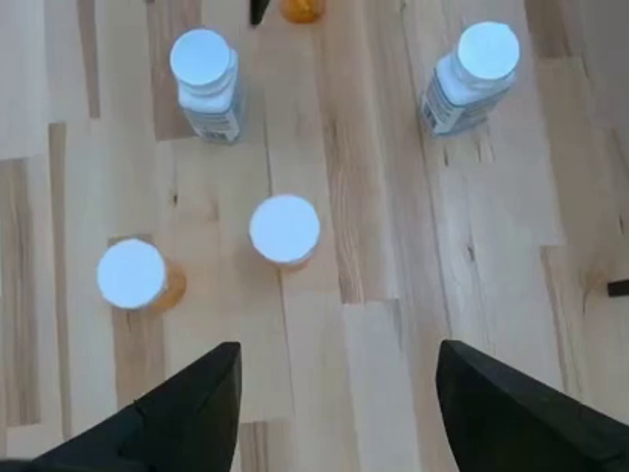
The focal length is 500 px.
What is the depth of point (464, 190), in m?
0.39
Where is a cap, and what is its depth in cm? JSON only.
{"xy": [130, 270], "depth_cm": 32.0}
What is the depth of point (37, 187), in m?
0.40
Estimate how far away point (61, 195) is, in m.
0.40
